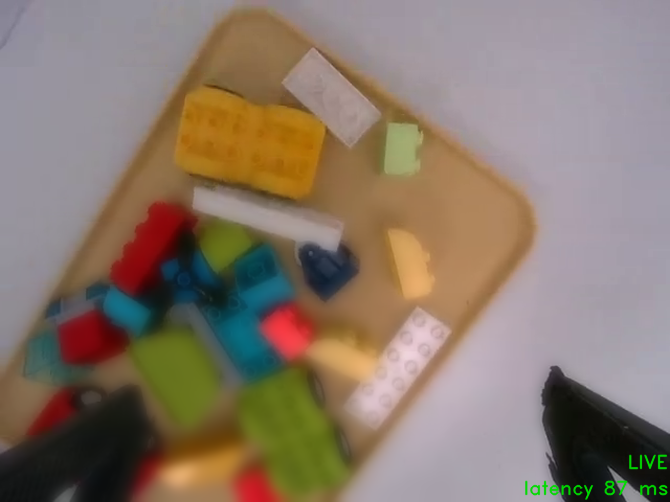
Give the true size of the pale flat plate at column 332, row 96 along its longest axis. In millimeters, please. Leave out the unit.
67

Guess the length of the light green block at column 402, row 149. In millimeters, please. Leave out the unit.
34

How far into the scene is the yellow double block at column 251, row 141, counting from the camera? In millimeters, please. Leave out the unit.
275

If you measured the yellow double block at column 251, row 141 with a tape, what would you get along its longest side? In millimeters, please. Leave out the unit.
97

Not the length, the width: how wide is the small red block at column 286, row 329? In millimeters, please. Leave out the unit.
34

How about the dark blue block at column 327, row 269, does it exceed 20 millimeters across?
yes

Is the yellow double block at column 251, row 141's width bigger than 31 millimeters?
yes

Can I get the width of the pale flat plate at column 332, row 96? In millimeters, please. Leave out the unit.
32

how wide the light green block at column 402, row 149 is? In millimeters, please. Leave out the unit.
21

